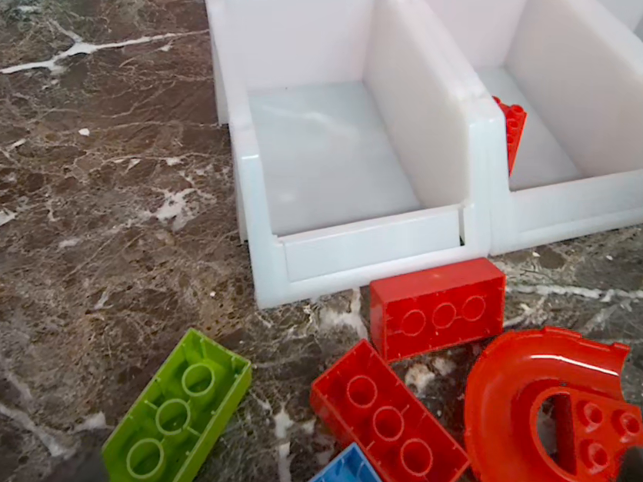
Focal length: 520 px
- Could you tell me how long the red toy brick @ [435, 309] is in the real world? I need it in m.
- Around 0.068m
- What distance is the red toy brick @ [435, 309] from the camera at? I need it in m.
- Around 0.244m
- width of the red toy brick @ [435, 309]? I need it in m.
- Around 0.037m
